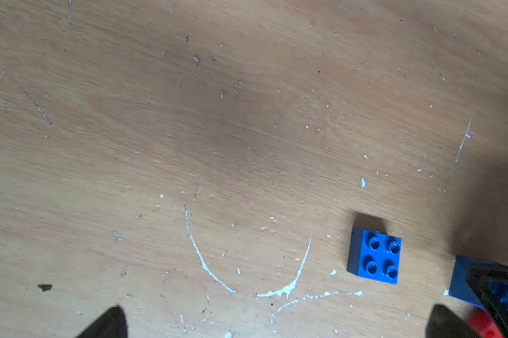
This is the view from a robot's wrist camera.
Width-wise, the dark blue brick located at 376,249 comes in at 0.037 m.
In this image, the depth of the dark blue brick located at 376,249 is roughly 0.226 m.
